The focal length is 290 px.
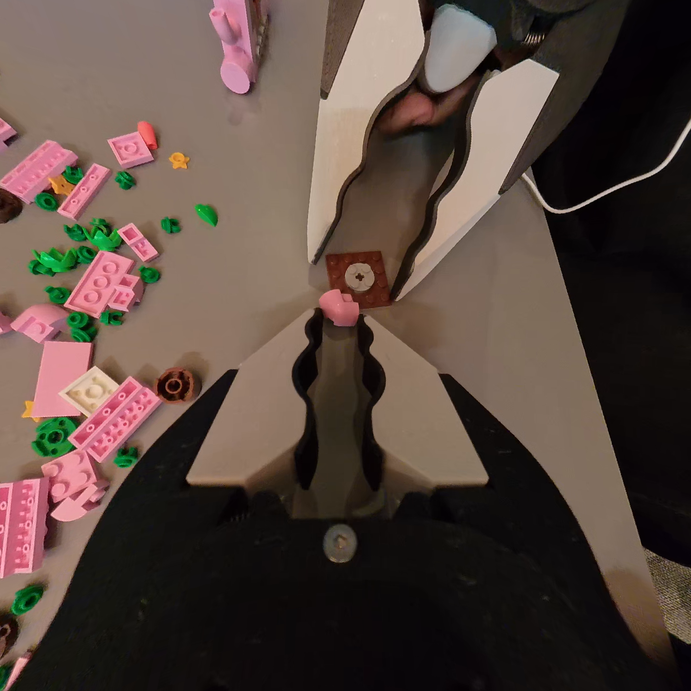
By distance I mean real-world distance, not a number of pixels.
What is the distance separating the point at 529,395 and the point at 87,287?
23.3cm

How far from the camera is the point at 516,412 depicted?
0.16m

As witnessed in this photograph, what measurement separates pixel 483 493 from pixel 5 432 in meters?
0.18

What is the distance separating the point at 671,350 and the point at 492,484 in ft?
0.55

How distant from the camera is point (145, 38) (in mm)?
173

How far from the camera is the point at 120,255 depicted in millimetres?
144

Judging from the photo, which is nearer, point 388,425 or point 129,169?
point 388,425

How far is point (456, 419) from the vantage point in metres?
0.08

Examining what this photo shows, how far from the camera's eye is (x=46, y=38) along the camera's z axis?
0.16 m

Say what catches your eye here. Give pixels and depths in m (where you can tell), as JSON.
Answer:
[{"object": "pink partial build", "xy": [239, 45], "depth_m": 0.161}, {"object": "small brown square plate", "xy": [338, 266], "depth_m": 0.161}, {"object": "white cable", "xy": [603, 194]}, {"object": "small pink curved brick", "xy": [338, 308], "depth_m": 0.140}]

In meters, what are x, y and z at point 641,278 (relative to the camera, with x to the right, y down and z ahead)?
(0.163, -0.037, 0.159)

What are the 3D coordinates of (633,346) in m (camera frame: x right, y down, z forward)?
(0.163, 0.001, 0.164)

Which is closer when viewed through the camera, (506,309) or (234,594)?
(234,594)

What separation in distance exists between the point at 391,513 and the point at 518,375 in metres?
0.10

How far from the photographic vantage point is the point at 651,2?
15.6 centimetres

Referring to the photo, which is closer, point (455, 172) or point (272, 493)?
point (272, 493)

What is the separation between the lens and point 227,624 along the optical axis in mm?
41

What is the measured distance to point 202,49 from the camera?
0.18m
